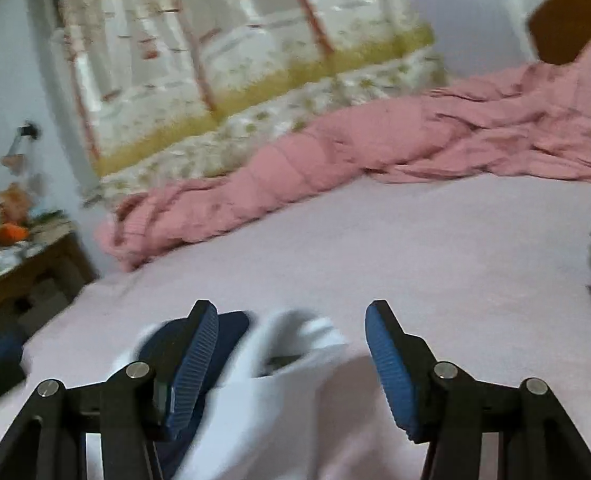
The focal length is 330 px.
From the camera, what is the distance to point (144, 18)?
1054mm

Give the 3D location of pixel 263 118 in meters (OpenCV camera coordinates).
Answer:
(-0.113, -0.429, 1.090)

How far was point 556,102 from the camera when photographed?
434 millimetres

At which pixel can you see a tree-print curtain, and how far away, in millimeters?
[240,25], 964 millimeters

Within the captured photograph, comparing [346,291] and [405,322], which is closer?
[405,322]

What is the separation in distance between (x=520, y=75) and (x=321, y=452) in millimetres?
843

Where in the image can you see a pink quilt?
(398, 141)

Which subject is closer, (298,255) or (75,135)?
(298,255)

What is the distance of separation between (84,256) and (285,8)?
1.569 m

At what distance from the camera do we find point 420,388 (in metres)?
0.071

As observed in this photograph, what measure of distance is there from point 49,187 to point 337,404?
6.110 ft

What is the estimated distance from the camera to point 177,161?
1.251 m

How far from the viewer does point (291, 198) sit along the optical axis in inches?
37.34

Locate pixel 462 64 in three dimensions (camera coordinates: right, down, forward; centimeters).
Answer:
(67.6, -69.4, 104.0)

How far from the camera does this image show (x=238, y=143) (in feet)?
3.756

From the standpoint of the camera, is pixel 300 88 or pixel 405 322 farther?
pixel 300 88

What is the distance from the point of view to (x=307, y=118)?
1.073 metres

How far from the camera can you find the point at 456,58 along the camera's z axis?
103.4 centimetres

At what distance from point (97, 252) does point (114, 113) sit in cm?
77.8
